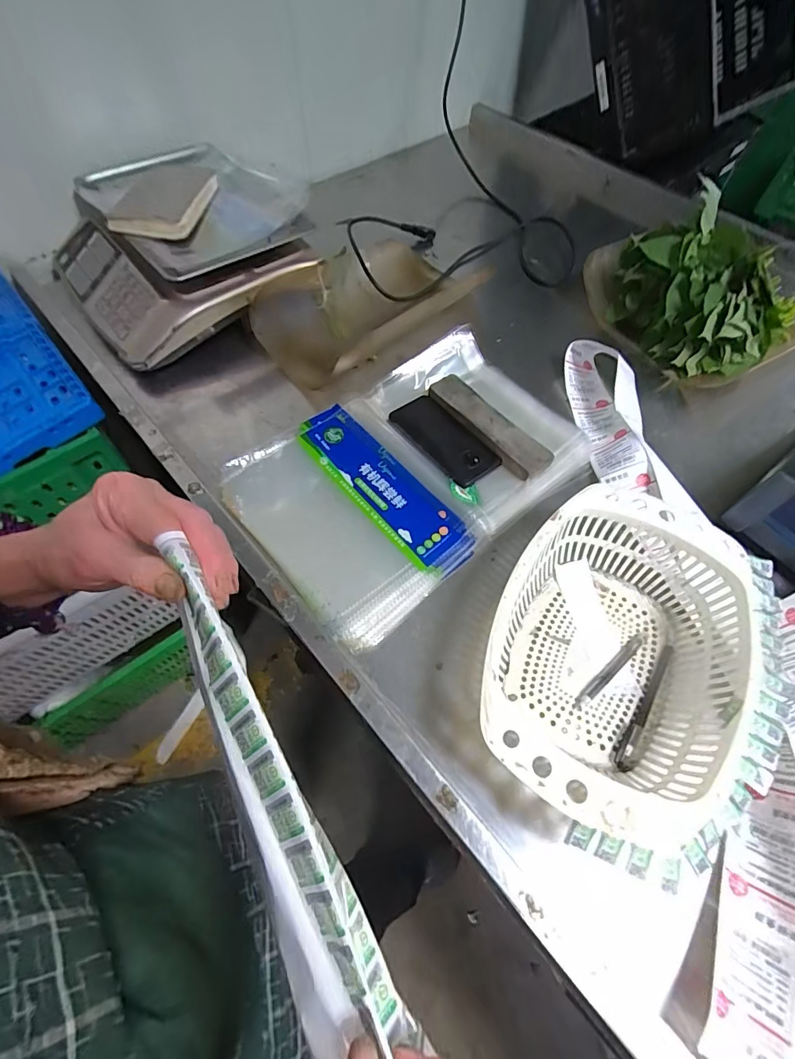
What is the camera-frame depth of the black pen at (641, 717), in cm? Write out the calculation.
Edge pixels: (672, 647), (614, 768)
Real span parallel to the image plane ≈ 13.3 cm
Span in pixels = √((672 − 614)² + (768 − 647)²) = 134 px
Focal length ≈ 450 px
Depth = focal length × real span ÷ span in pixels = 450 × 13.3 ÷ 134 = 44.7 cm
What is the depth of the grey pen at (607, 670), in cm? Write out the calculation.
Edge pixels: (641, 636), (574, 707)
Real span parallel to the image plane ≈ 10.1 cm
Span in pixels = √((641 − 574)² + (707 − 636)²) = 98 px
Depth = focal length × real span ÷ span in pixels = 450 × 10.1 ÷ 98 = 46.4 cm
